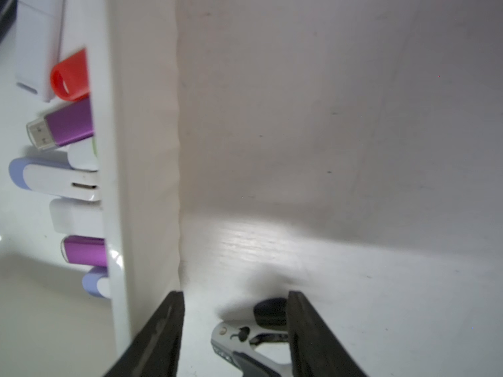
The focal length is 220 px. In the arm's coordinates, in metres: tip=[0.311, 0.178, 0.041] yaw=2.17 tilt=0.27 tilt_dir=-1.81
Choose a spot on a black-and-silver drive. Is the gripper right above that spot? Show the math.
Black-and-silver drive: pixel (270, 312)
Spot straight below the gripper: (240, 255)
Error right in the image ~ 0.019 m
Error up in the image ~ -0.030 m
Image right, in the arm's axes = (cos(yaw), sin(yaw)) = (cos(2.17), sin(2.17)) = (-0.564, 0.826)
Image up, in the arm's axes = (-sin(yaw), cos(yaw)) = (-0.826, -0.564)
Move = error right * image right + error up * image up = 0.019 * (-0.564, 0.826) + (-0.030) * (-0.826, -0.564) = (0.014, 0.033) m
New position = tip + move = (0.311, 0.178) + (0.014, 0.033) = (0.325, 0.211) m
Length of the move = sqrt(0.014**2 + 0.033**2) = 0.036 m
Lined up (within 0.02 m)? 0.036 >= 0.02, so no
